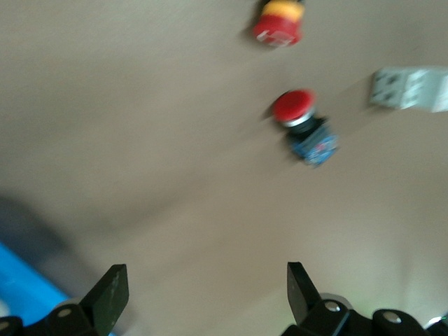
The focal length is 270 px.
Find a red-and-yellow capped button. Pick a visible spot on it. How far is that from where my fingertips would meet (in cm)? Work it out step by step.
Where the fingertips would meet: pixel (207, 267), depth ~ 16.4 cm
Red-and-yellow capped button: pixel (278, 21), depth ~ 20.7 cm
Forward = object depth - fingertip depth = 20.7 - 16.4 = 4.3 cm
Right of the fingertips ~ 5.1 cm
Down from the fingertips ~ -17.4 cm
Total distance = sqrt(forward**2 + right**2 + down**2) = sqrt(4.3**2 + 5.1**2 + (-17.4)**2) = 18.6 cm
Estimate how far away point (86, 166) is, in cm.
22.4
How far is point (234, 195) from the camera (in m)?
0.294
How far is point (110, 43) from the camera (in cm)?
19.6
